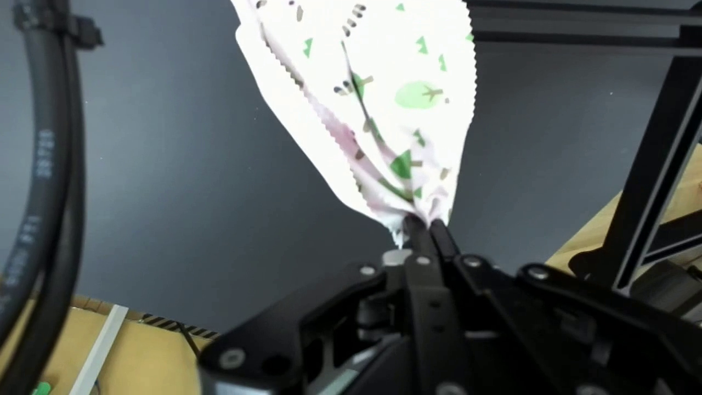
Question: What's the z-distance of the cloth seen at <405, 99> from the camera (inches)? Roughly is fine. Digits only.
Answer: 6

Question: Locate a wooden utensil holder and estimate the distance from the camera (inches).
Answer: not found

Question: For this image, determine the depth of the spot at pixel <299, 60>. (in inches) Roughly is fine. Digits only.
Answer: 6

